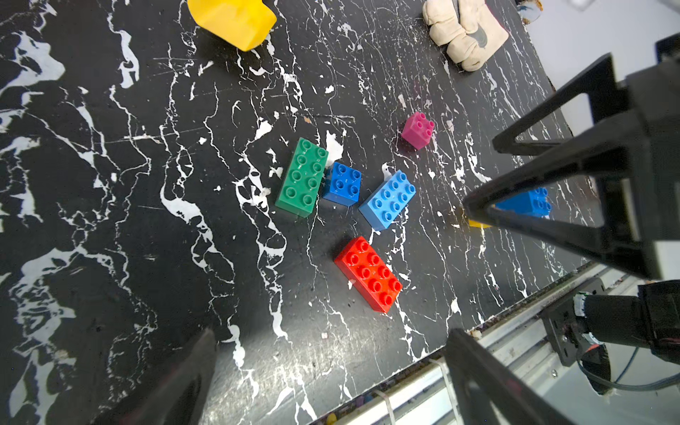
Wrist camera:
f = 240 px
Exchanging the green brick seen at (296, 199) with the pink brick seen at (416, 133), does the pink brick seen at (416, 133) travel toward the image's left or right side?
left
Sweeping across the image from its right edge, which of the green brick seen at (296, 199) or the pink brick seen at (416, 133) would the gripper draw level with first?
the pink brick
